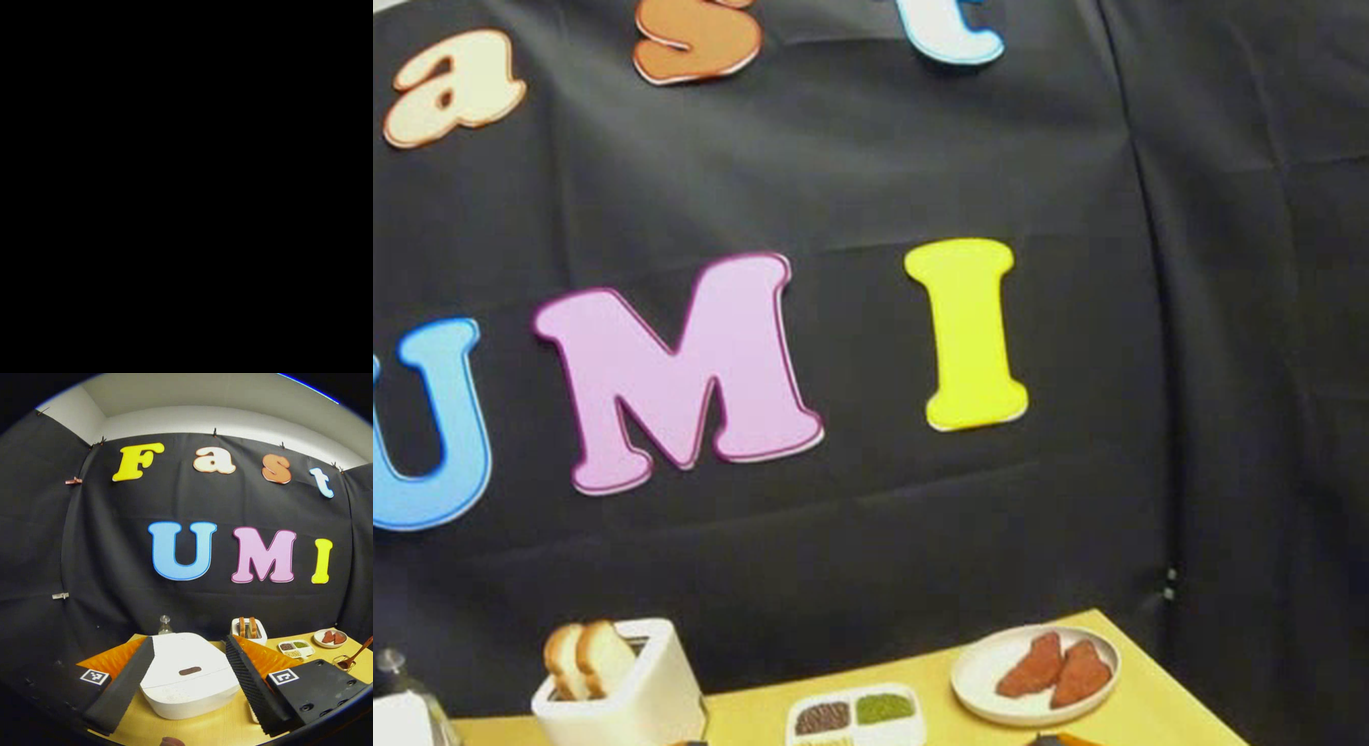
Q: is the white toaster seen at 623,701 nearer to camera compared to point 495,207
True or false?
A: true
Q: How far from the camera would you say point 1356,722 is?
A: 24.2 inches
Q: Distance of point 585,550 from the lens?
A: 32.9 inches
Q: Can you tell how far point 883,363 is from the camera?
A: 36.8 inches
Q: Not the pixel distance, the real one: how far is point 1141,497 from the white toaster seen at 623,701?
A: 34.5 inches
